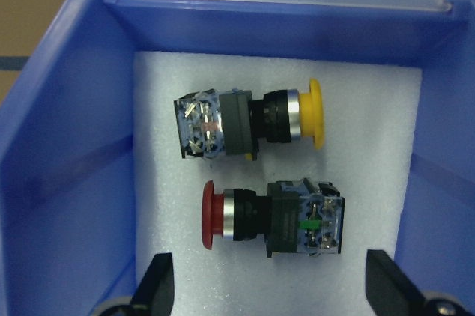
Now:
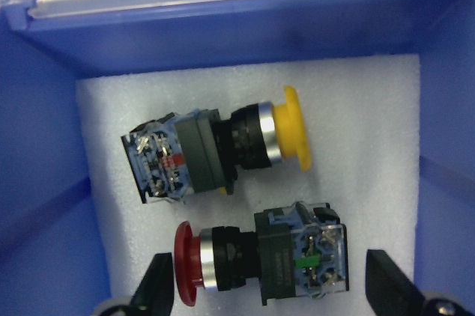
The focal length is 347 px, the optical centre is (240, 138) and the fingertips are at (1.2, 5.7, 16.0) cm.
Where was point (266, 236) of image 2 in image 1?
[279, 198]
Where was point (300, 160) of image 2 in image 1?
[316, 140]
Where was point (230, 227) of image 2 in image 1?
[248, 190]
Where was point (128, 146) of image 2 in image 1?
[178, 109]
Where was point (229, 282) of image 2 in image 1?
[243, 234]
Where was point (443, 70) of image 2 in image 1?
[439, 84]
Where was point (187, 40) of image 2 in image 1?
[237, 31]
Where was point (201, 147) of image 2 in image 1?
[237, 118]
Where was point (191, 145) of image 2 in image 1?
[230, 115]
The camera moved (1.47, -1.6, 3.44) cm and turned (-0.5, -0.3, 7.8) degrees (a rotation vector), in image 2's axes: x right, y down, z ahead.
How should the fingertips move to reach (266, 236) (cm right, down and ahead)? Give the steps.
Match in image 1: (279, 198)
Lens distortion: small
Without the rotation = (279, 198) rotated by (0.5, 0.3, -7.8) degrees = (288, 189)
Disparity in y = 189 − 236 = -47 px
Pixels from centre = 189 − 138 = 51 px
Depth = (focal length × move down − pixels from centre × move ahead) ÷ disparity = (347 × (-1.6) − 51 × 3.44) ÷ (-47) = (-555.2 − 175.44) ÷ (-47) = -730.64 ÷ (-47) = 15.5 cm
Right of the camera = (x − centre x) × depth ÷ focal length = (266 − 240) × 15.5 ÷ 347 = 1.2 cm
Down from the camera = (y − centre y) × depth ÷ focal length = (236 − 138) × 15.5 ÷ 347 = 4.4 cm
From the fingertips = (right, down, depth) − fingertips = (1.2, 4.4, 15.5) − (1.2, 5.7, 16.0) = (0.0, -1.3, -0.5) cm
Between the fingers? maybe
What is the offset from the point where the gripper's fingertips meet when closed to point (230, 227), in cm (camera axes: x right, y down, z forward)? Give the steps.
Match in image 1: (248, 190)
Lens distortion: small
Without the rotation = (248, 190) rotated by (0.5, 0.3, -7.8) degrees = (257, 185)
Disparity in y = 185 − 227 = -42 px
Pixels from centre = 185 − 138 = 47 px
Depth = (focal length × move down − pixels from centre × move ahead) ÷ disparity = (347 × (-1.6) − 47 × 3.44) ÷ (-42) = (-555.2 − 161.68) ÷ (-42) = -716.88 ÷ (-42) = 17.1 cm
Right of the camera = (x − centre x) × depth ÷ focal length = (230 − 240) × 17.1 ÷ 347 = -0.5 cm
Down from the camera = (y − centre y) × depth ÷ focal length = (227 − 138) × 17.1 ÷ 347 = 4.4 cm
From the fingertips = (right, down, depth) − fingertips = (-0.5, 4.4, 17.1) − (1.2, 5.7, 16.0) = (-1.7, -1.3, 1.1) cm
Between the fingers? maybe
